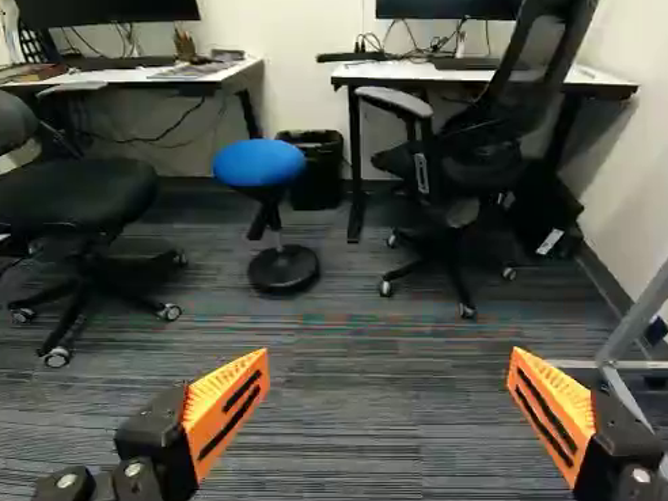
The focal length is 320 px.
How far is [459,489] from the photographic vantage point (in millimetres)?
774

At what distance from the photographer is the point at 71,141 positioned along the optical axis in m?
1.439

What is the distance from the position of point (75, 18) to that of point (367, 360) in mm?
2004

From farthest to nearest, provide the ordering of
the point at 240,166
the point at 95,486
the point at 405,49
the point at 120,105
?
1. the point at 120,105
2. the point at 405,49
3. the point at 240,166
4. the point at 95,486

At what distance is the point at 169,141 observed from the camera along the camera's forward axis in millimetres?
2256

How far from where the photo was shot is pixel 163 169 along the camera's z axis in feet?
7.773

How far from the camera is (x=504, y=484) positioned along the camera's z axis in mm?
767

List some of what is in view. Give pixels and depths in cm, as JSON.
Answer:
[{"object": "black bin", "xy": [318, 169], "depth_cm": 192.2}, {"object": "black chair", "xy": [526, 73], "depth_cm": 85.6}, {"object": "blue stool", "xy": [260, 163], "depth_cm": 118.3}, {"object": "grey-backed chair", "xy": [63, 200], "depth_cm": 113.2}, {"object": "desk", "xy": [380, 73], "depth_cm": 140.2}]

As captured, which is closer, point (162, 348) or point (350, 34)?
point (162, 348)

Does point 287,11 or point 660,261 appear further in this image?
point 287,11

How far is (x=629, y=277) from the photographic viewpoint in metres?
1.167

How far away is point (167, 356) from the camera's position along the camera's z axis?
1.258 m

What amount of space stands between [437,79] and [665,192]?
947mm

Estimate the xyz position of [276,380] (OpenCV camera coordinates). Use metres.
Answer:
(-0.200, 0.456, 1.128)

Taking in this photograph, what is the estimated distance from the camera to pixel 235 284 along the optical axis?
1.570 m

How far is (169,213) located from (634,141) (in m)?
2.419

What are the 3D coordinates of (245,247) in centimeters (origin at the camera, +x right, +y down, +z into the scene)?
(-46.0, -0.9, 180.4)

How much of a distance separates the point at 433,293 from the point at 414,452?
70.1 cm
